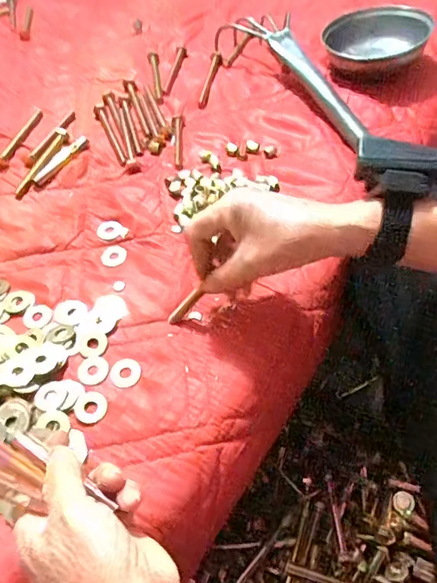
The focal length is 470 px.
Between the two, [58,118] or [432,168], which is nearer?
[432,168]

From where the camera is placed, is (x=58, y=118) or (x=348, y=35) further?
(x=348, y=35)

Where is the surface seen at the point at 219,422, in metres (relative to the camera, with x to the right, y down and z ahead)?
(0.001, 0.103, 0.373)

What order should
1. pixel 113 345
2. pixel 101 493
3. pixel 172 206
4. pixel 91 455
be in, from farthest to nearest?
pixel 172 206
pixel 113 345
pixel 91 455
pixel 101 493

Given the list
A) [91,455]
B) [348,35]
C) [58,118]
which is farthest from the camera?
[348,35]

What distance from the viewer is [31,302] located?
17.42 inches

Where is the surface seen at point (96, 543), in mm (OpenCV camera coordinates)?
(-62, 127, 241)

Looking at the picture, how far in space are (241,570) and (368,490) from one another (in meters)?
0.17

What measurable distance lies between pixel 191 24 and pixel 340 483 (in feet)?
2.26

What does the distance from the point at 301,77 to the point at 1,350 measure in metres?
0.46

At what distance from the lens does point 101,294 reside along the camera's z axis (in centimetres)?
44.5

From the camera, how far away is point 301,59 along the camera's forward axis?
57.5 cm

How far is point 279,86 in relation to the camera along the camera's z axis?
2.017 feet

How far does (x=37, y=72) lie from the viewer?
68.1cm

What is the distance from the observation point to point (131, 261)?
0.46m

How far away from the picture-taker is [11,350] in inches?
15.78

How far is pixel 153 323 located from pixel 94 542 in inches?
8.21

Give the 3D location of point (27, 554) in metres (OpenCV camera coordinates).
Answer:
(-0.100, 0.139, 0.253)

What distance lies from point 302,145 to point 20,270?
336 millimetres

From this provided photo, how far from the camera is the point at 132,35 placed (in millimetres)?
715

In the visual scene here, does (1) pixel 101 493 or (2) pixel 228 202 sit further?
(2) pixel 228 202

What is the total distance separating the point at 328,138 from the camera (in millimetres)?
549

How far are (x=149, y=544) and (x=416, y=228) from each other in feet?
0.88
